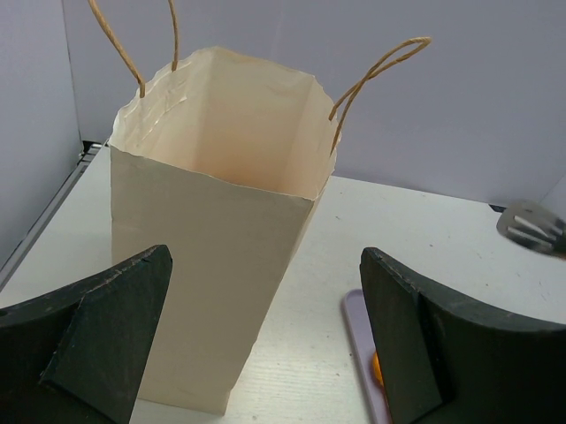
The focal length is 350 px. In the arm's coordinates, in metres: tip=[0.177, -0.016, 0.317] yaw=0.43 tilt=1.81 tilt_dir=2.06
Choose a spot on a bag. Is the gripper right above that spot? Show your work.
Bag: pixel (223, 145)
Where the gripper would land: below the picture
Offset right in the picture ≈ -0.043 m
Offset up in the picture ≈ 0.312 m
Picture right, in the arm's axes = (cos(yaw), sin(yaw)) = (cos(0.43), sin(0.43)) = (0.909, 0.417)
Picture up, in the arm's axes = (-sin(yaw), cos(yaw)) = (-0.417, 0.909)
Move = offset right * picture right + offset up * picture up = -0.043 * (0.909, 0.417) + 0.312 * (-0.417, 0.909) = (-0.169, 0.266) m
Target = tip + move = (0.177, -0.016) + (-0.169, 0.266) = (0.008, 0.250) m
Distance to move = sqrt((-0.169)^2 + 0.266^2) = 0.315 m
Lined up (within 0.02 m)? 0.315 >= 0.02, so no
